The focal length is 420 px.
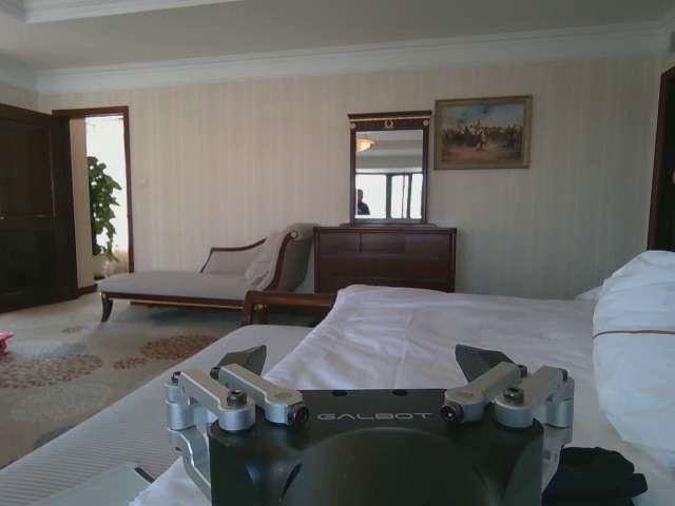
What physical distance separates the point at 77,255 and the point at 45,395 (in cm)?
299.1

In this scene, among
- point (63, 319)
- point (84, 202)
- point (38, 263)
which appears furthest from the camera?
point (84, 202)

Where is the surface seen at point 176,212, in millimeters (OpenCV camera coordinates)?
(-1640, -464, 4198)

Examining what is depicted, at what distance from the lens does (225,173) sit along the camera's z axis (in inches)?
159.76

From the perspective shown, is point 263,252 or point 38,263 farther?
point 38,263

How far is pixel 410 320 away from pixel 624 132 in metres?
3.16

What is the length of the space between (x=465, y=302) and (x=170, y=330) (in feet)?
8.75

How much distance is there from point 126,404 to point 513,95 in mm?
3586

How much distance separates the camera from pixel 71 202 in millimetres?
4508

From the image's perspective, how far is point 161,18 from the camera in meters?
3.14

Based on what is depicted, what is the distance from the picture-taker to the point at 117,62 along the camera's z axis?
13.328 ft

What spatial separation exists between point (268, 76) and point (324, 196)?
124.6 cm

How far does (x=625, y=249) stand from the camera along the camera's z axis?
340.2 cm

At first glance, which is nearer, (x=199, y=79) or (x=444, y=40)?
(x=444, y=40)

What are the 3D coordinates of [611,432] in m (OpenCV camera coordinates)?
(0.445, 0.285, 0.671)

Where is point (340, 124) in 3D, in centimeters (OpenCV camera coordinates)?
(1.4, -121.9, 379.2)

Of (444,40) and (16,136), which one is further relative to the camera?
(16,136)

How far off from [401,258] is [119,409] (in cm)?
251.6

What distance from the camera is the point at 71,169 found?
4.49 m

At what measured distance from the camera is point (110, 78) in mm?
4203

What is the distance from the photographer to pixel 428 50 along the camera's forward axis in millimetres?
3574

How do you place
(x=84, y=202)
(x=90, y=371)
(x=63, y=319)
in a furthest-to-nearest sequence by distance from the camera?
(x=84, y=202)
(x=63, y=319)
(x=90, y=371)

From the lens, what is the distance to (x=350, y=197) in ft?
12.40
